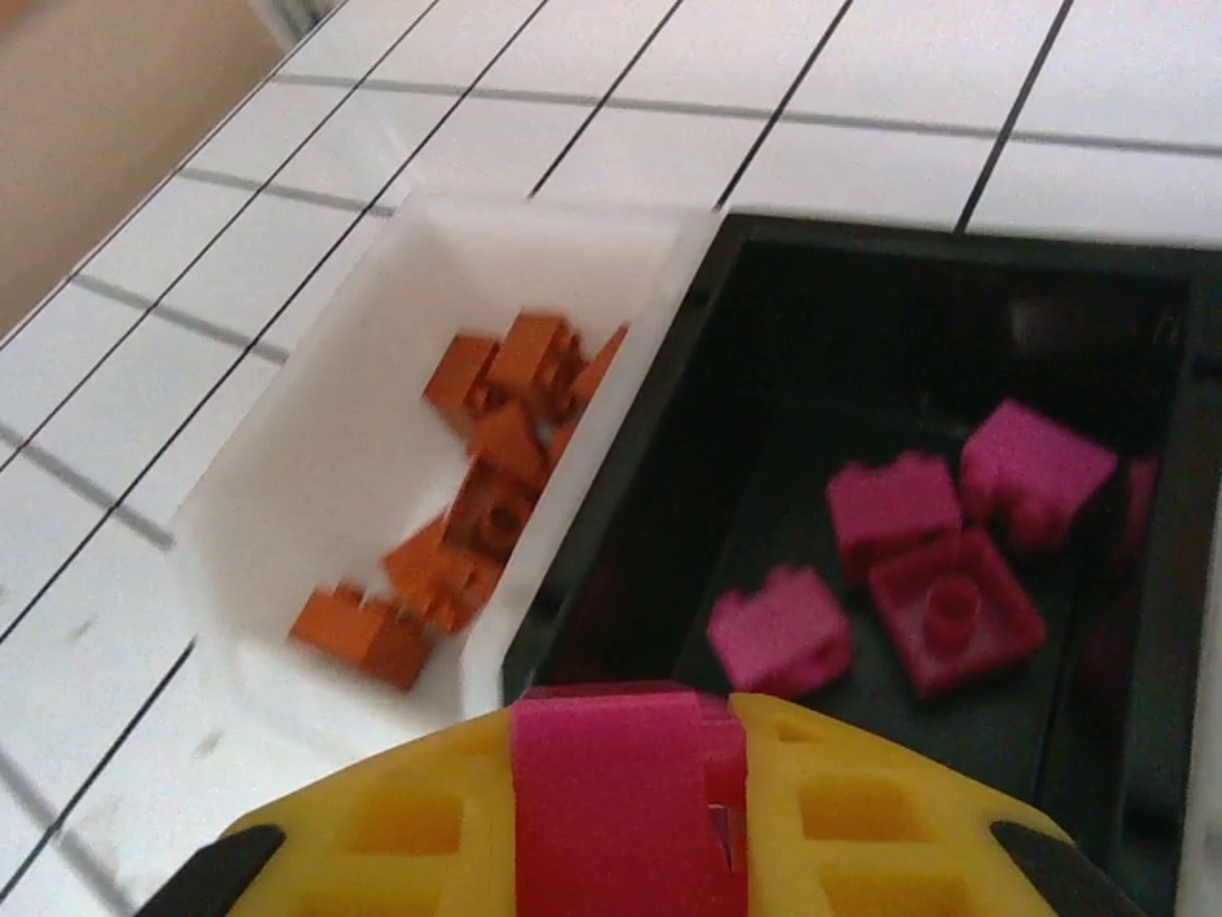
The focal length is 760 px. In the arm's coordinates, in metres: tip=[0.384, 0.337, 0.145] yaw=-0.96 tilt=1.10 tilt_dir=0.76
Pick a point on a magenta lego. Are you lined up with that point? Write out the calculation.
Magenta lego: pixel (602, 776)
Where the gripper would land if it went straight down: (771, 875)
Gap right in the picture ≈ 0.007 m (measured parallel to the ground, though from here the point appears left of the landing spot)
Gap up in the picture ≈ -0.011 m (measured parallel to the ground, though from here the point appears above the landing spot)
Picture right, in the arm's axes = (cos(yaw), sin(yaw)) = (cos(-0.96), sin(-0.96)) = (0.574, -0.819)
Picture up, in the arm's axes = (-sin(yaw), cos(yaw)) = (0.819, 0.574)
Move = gap right × picture right + gap up × picture up = 0.007 × (0.574, -0.819) + (-0.011) × (0.819, 0.574) = (-0.005, -0.012) m
Target = tip + move = (0.384, 0.337) + (-0.005, -0.012) = (0.379, 0.325) m
Length of the move = √((-0.005)² + (-0.012)²) = 0.013 m
Lined up (within 0.02 m)? 0.013 < 0.02, so yes
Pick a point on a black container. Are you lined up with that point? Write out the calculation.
Black container: pixel (764, 344)
Where the gripper would land if it went straight down: (771, 875)
Gap right in the picture ≈ 0.023 m
Gap up in the picture ≈ 0.135 m
Picture right, in the arm's axes = (cos(yaw), sin(yaw)) = (cos(-0.96), sin(-0.96)) = (0.574, -0.819)
Picture up, in the arm's axes = (-sin(yaw), cos(yaw)) = (0.819, 0.574)
Move = gap right × picture right + gap up × picture up = 0.023 × (0.574, -0.819) + 0.135 × (0.819, 0.574) = (0.124, 0.059) m
Target = tip + move = (0.384, 0.337) + (0.124, 0.059) = (0.508, 0.396) m
Length of the move = √(0.124² + 0.059²) = 0.137 m
Lined up (within 0.02 m)? 0.137 ≥ 0.02, so no
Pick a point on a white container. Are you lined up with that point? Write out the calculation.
White container: pixel (327, 478)
Where the gripper would land if it went straight down: (771, 875)
Gap right in the picture ≈ -0.130 m
Gap up in the picture ≈ 0.123 m
Picture right, in the arm's axes = (cos(yaw), sin(yaw)) = (cos(-0.96), sin(-0.96)) = (0.574, -0.819)
Picture up, in the arm's axes = (-sin(yaw), cos(yaw)) = (0.819, 0.574)
Move = gap right × picture right + gap up × picture up = -0.130 × (0.574, -0.819) + 0.123 × (0.819, 0.574) = (0.026, 0.177) m
Target = tip + move = (0.384, 0.337) + (0.026, 0.177) = (0.410, 0.514) m
Length of the move = √(0.026² + 0.177²) = 0.179 m
Lined up (within 0.02 m)? 0.179 ≥ 0.02, so no
